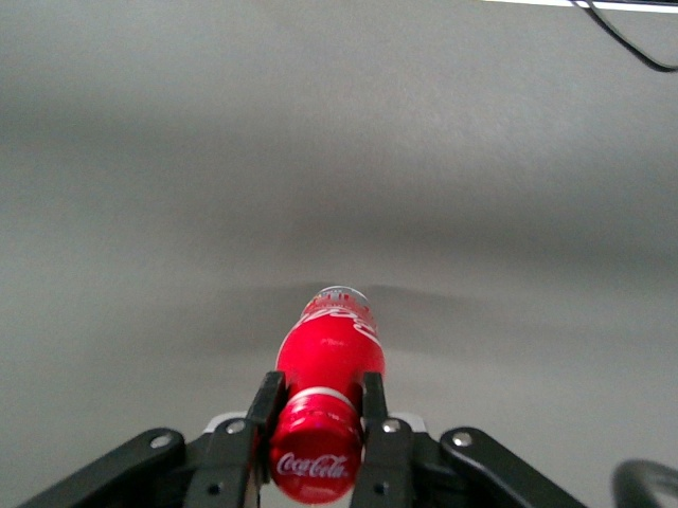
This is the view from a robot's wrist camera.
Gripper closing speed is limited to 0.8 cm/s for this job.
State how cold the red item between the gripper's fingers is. I can't tell its temperature from the photo.
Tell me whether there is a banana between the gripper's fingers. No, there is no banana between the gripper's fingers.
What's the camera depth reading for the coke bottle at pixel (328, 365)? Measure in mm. 150 mm
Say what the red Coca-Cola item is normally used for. It is normally used to hold a soft drink for someone to consume.
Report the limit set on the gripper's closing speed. 0.8 cm/s
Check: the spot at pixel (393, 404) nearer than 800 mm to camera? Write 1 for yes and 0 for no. 1
